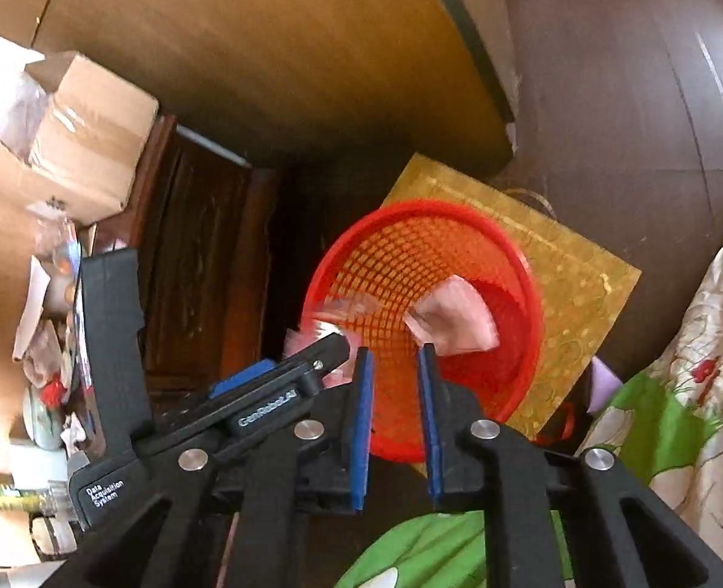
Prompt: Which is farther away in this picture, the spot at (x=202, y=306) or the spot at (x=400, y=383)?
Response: I'd go with the spot at (x=202, y=306).

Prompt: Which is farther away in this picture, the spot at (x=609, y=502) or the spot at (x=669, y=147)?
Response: I'd go with the spot at (x=669, y=147).

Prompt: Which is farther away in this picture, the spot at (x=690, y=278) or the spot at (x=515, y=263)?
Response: I'd go with the spot at (x=690, y=278).

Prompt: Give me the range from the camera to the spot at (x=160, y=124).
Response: Maybe 47.6cm.

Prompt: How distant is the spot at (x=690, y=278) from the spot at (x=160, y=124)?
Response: Around 86.1cm.

